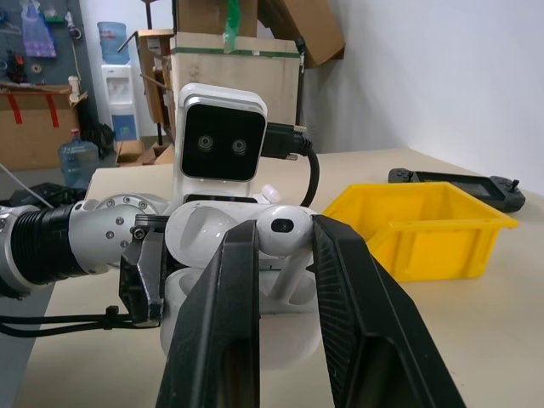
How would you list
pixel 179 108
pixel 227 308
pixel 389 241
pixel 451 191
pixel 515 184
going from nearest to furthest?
pixel 227 308, pixel 179 108, pixel 389 241, pixel 451 191, pixel 515 184

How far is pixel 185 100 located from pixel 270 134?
1.97 inches

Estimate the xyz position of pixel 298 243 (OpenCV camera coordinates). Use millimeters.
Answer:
(9, 12, 97)

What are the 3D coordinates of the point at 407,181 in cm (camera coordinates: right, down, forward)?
(26.3, -4.1, 62.4)

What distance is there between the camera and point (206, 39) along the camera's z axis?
3.332ft

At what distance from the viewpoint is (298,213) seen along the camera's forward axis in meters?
0.098

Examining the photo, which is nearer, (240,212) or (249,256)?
(249,256)

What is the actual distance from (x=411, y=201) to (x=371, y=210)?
2.40 inches

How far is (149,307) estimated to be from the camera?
0.108 m

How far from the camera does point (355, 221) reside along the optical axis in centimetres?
46.6

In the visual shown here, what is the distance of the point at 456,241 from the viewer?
14.59 inches

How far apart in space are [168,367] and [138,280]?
66 mm

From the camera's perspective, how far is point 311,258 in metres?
0.103

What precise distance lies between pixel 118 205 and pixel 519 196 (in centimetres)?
64.3

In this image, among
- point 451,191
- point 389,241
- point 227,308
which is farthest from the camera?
point 451,191

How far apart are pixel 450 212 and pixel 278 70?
0.848 metres

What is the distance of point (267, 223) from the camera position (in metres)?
0.097

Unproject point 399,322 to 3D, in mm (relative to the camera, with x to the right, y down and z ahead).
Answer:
(24, 22, 61)

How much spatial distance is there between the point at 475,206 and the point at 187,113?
396 mm

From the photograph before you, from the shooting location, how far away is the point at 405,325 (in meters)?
0.061

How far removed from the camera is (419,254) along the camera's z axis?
37.0cm

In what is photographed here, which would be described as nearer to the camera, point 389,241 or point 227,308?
point 227,308

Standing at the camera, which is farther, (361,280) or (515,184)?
(515,184)
